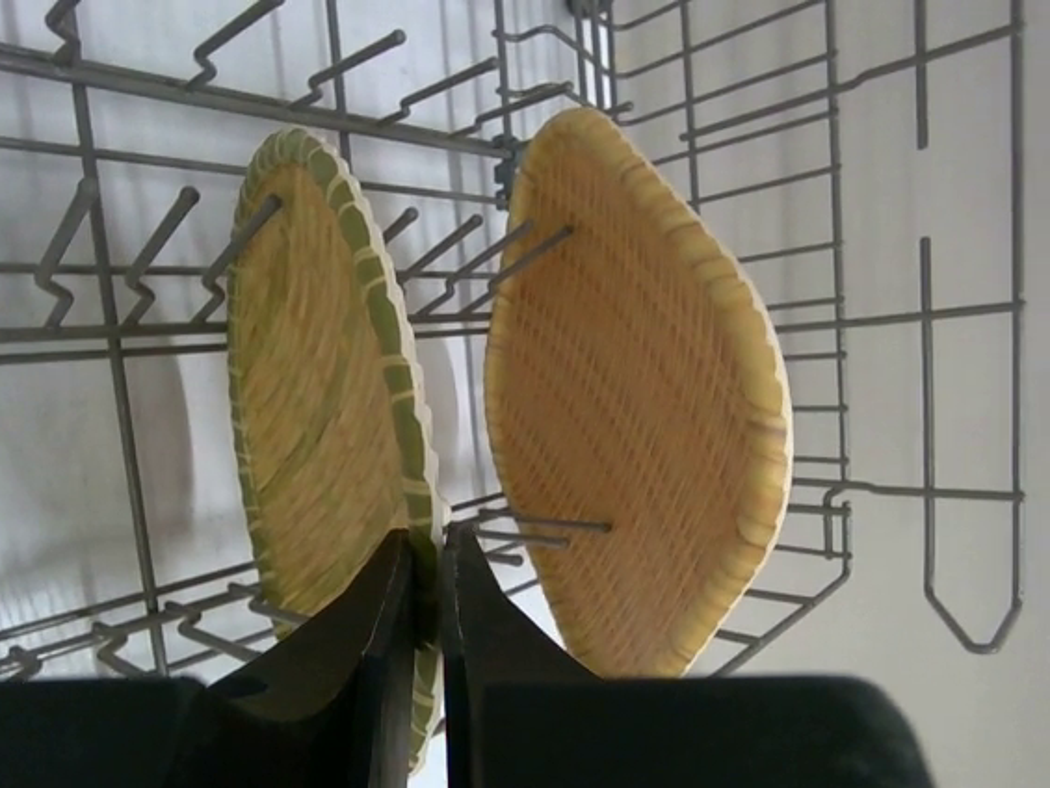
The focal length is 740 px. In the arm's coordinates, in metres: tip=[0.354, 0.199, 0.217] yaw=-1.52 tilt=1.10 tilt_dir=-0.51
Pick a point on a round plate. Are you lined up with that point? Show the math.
Round plate: pixel (326, 426)
Where the gripper would land, going straight down: (87, 500)
Error right in the picture ≈ 0.012 m
Error up in the picture ≈ 0.025 m
Picture right, in the arm's axes = (cos(yaw), sin(yaw)) = (cos(-1.52), sin(-1.52)) = (0.051, -0.999)
Picture up, in the arm's axes = (-sin(yaw), cos(yaw)) = (0.999, 0.051)
Move = error right × picture right + error up × picture up = 0.012 × (0.051, -0.999) + 0.025 × (0.999, 0.051) = (0.026, -0.011) m
Goal = tip + move = (0.354, 0.199) + (0.026, -0.011) = (0.380, 0.188) m
Length of the move = √(0.026² + (-0.011)²) = 0.028 m
Lined up (within 0.02 m)? 0.028 ≥ 0.02, so no
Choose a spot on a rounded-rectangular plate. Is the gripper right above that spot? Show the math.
Rounded-rectangular plate: pixel (642, 409)
Where the gripper would land, going straight down: (87, 500)
Error right in the picture ≈ 0.123 m
Error up in the picture ≈ 0.031 m
Picture right, in the arm's axes = (cos(yaw), sin(yaw)) = (cos(-1.52), sin(-1.52)) = (0.051, -0.999)
Picture up, in the arm's axes = (-sin(yaw), cos(yaw)) = (0.999, 0.051)
Move = error right × picture right + error up × picture up = 0.123 × (0.051, -0.999) + 0.031 × (0.999, 0.051) = (0.037, -0.121) m
Goal = tip + move = (0.354, 0.199) + (0.037, -0.121) = (0.391, 0.078) m
Length of the move = √(0.037² + (-0.121)²) = 0.127 m
Lined up (within 0.02 m)? 0.127 ≥ 0.02, so no
